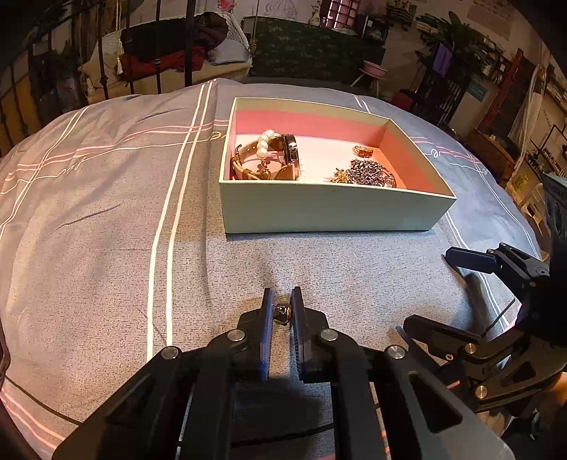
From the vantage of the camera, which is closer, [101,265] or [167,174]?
[101,265]

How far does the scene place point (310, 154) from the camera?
8.98 inches

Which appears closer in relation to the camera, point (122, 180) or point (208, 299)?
point (208, 299)

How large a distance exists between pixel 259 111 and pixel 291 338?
22.7 centimetres

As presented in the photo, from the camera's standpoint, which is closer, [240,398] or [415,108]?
[240,398]

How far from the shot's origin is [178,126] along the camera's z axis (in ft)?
0.81

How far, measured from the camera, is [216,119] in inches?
10.16

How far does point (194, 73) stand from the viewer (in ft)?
3.05

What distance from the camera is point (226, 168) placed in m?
0.13

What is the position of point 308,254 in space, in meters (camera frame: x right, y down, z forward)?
(0.018, 0.011, 0.152)

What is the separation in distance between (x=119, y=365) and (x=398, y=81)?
3.40 metres

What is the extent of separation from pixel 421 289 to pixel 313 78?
2.77 m

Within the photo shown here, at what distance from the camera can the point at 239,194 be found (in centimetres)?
12.6

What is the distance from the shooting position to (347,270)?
0.15m

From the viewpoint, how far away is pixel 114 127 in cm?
23.9

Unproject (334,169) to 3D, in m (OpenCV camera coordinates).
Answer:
(0.055, -0.074, 0.220)

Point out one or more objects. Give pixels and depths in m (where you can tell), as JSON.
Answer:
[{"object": "grey bedspread", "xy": [106, 219], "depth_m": 0.148}, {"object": "watch", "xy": [291, 154], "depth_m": 0.169}, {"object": "gold ring", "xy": [363, 151]}, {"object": "pearl bracelet", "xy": [264, 143]}, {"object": "dark chain necklace", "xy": [367, 172]}, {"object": "pale green box", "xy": [319, 209], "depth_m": 0.144}]

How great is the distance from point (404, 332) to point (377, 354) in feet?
0.25
